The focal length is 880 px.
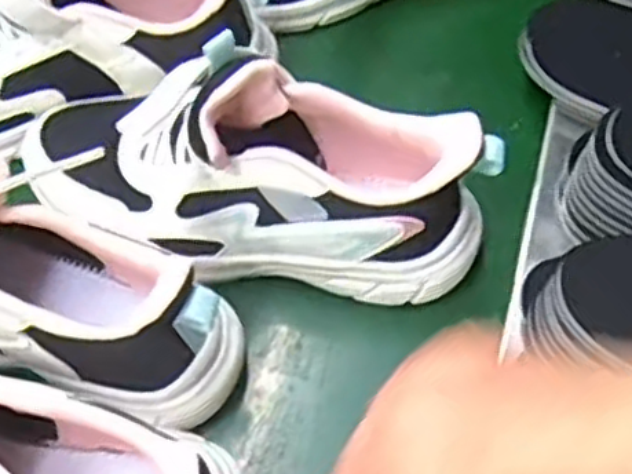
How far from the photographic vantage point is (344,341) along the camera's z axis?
1.626 feet

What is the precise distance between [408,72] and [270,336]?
211mm

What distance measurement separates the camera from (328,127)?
1.586 ft

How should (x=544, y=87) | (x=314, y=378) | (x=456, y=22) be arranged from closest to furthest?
(x=314, y=378) < (x=544, y=87) < (x=456, y=22)

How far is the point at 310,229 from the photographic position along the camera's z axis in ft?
1.510

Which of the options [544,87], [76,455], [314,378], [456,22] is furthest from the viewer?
[456,22]

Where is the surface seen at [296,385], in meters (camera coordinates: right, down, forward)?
(-0.011, 0.082, 0.487)

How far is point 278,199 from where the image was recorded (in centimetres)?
45.0

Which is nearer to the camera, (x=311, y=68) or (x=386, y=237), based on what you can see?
(x=386, y=237)

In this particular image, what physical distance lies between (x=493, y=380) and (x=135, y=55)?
0.317m

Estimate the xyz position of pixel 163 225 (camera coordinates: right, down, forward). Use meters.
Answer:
(-0.084, -0.006, 0.483)

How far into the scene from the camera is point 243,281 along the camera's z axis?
0.506 metres

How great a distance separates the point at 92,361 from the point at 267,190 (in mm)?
122

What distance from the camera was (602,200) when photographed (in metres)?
0.460

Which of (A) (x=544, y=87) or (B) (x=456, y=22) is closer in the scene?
(A) (x=544, y=87)

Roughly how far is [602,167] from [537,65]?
10.5cm

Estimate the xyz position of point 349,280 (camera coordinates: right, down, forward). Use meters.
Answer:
(0.018, 0.024, 0.485)

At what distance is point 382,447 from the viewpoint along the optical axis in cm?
28.0

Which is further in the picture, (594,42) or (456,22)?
(456,22)

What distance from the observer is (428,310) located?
49.7 cm

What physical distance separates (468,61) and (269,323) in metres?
0.229

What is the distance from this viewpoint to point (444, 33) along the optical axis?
0.608 meters

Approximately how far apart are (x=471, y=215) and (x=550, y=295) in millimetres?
74
